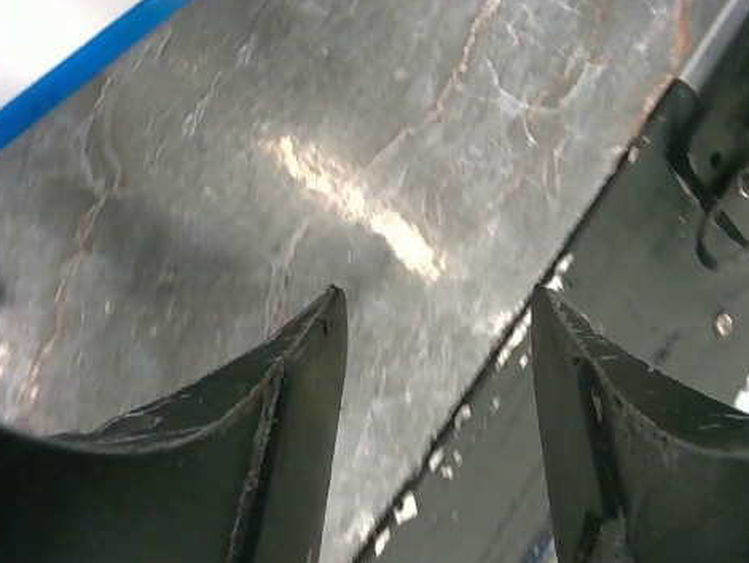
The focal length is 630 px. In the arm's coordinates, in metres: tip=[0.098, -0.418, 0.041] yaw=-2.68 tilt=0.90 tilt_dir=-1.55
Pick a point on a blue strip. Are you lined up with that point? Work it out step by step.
Blue strip: at (94, 56)
Spot straight below the gripper: (381, 286)
Error right in the picture ≈ -0.069 m
Error up in the picture ≈ 0.054 m
Picture right, in the arm's axes = (cos(yaw), sin(yaw)) = (cos(-2.68), sin(-2.68)) = (-0.895, -0.445)
Picture up, in the arm's axes = (-sin(yaw), cos(yaw)) = (0.445, -0.895)
Move = error right × picture right + error up × picture up = -0.069 × (-0.895, -0.445) + 0.054 × (0.445, -0.895) = (0.086, -0.018) m
Goal = tip + move = (0.098, -0.418) + (0.086, -0.018) = (0.184, -0.436) m
Length of the move = √(0.086² + (-0.018)²) = 0.088 m
Lined up (within 0.02 m)? 0.088 ≥ 0.02, so no
